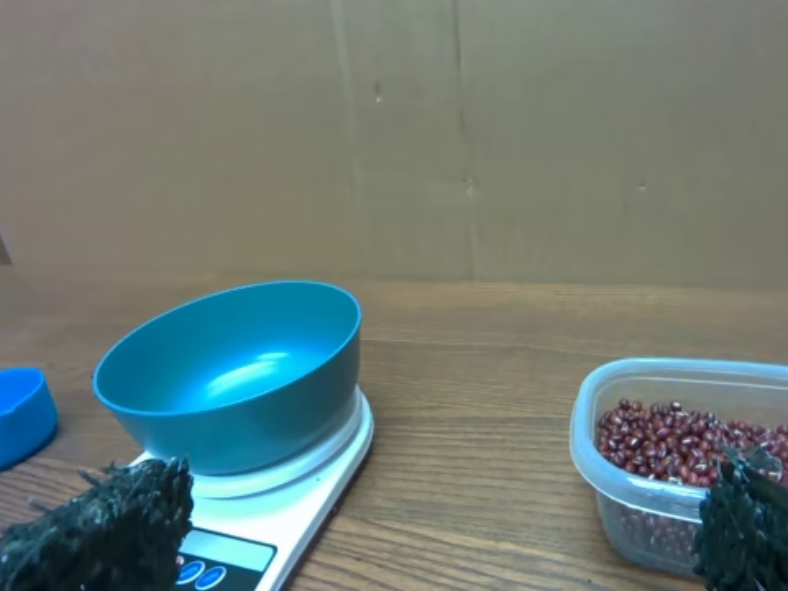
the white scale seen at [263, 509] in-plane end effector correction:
11.4cm to the left, 17.8cm down
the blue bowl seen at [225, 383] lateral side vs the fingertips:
Left
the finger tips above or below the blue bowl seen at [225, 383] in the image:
Below
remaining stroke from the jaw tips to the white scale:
16.2cm
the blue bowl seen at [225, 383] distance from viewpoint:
41.0cm
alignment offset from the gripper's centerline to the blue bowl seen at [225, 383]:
17.7cm to the left, 16.2cm down
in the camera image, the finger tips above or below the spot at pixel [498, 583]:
Above
